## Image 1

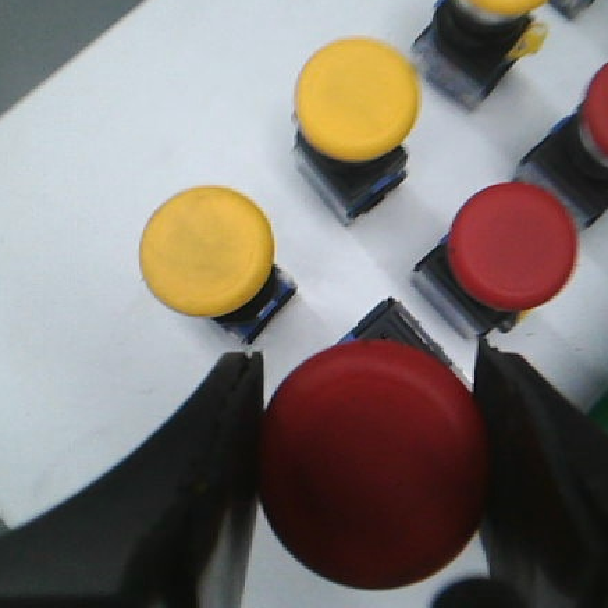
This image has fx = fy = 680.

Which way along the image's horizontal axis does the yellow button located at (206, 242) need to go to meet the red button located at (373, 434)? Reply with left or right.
right

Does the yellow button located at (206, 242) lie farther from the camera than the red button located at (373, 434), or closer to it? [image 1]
farther

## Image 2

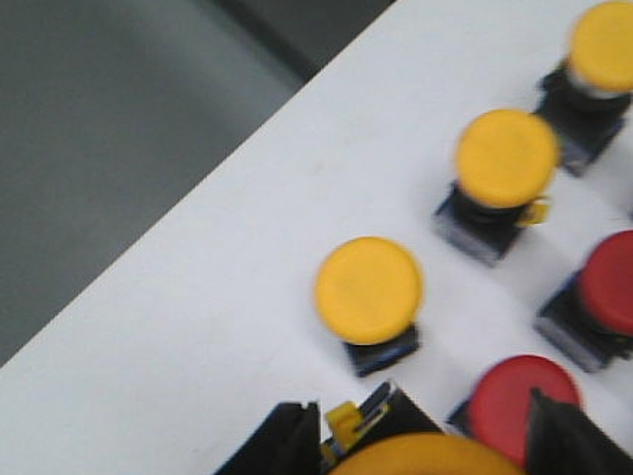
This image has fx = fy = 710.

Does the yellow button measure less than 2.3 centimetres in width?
No

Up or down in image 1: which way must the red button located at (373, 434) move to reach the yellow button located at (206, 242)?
up

